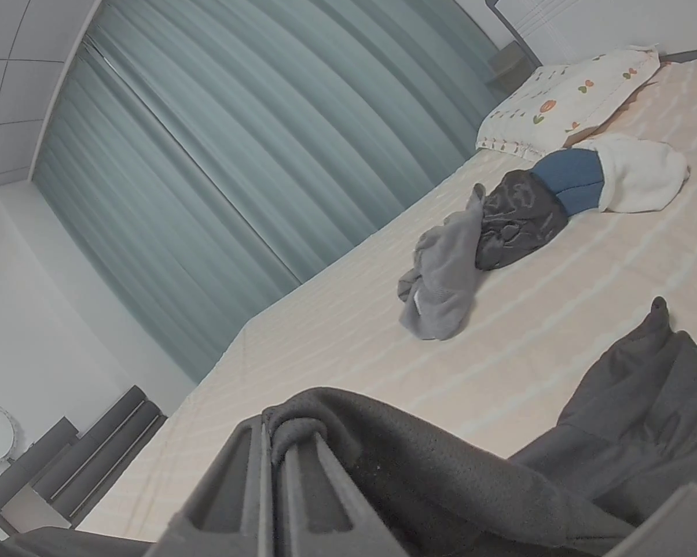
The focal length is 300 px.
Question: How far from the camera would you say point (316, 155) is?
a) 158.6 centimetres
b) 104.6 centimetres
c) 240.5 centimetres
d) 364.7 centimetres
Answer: a)

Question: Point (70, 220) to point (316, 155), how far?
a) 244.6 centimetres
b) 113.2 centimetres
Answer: a)

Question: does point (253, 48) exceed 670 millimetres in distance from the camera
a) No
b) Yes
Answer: b)

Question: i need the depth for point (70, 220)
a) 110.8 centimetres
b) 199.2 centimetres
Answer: b)

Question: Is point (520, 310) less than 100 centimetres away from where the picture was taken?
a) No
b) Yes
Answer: b)

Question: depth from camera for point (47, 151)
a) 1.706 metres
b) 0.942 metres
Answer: a)

